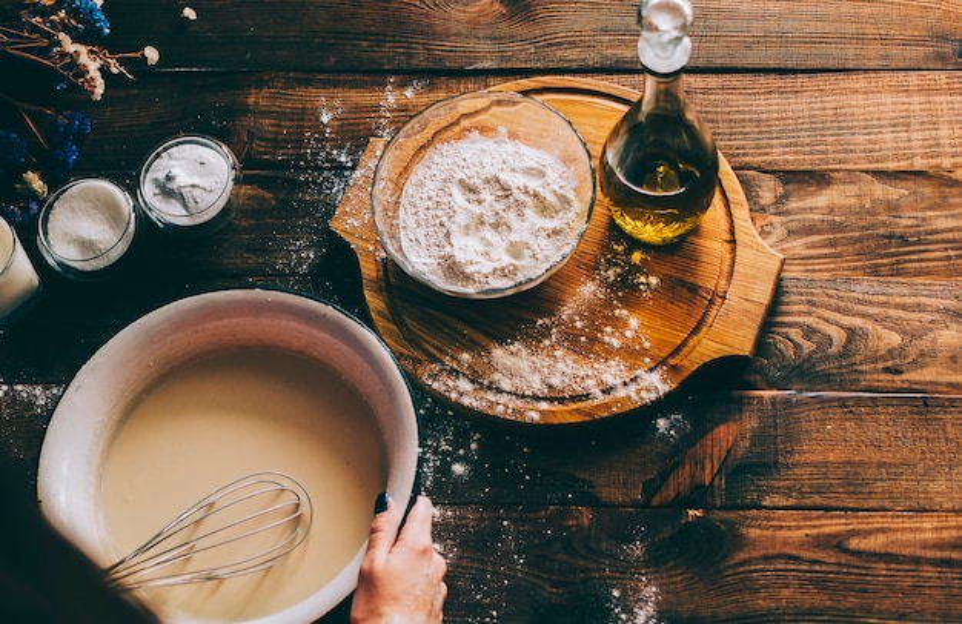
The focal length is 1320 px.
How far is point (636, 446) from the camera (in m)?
1.04
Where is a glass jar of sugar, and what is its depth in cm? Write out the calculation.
Pixel: (188, 185)
Opposite edges: (155, 223), (225, 145)
Size in the image = √((225 − 155)² + (223 − 145)²) = 105 px
Real size ≈ 8.5 cm
Depth = focal length × real size ÷ size in the image = 1320 × 8.5 ÷ 105 = 106.9 cm
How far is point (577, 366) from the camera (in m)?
1.02
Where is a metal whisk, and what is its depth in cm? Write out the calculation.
Pixel: (222, 535)
Opposite edges: (108, 583), (309, 497)
Size in the image = √((309 − 108)² + (583 − 497)²) = 219 px
Real size ≈ 16.4 cm
Depth = focal length × real size ÷ size in the image = 1320 × 16.4 ÷ 219 = 98.8 cm
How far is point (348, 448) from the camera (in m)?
1.00
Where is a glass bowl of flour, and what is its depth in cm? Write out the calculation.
Pixel: (483, 194)
Opposite edges: (377, 229), (590, 159)
Size in the image = √((590 − 377)² + (229 − 159)²) = 224 px
Real size ≈ 17.6 cm
Depth = focal length × real size ÷ size in the image = 1320 × 17.6 ÷ 224 = 103.7 cm
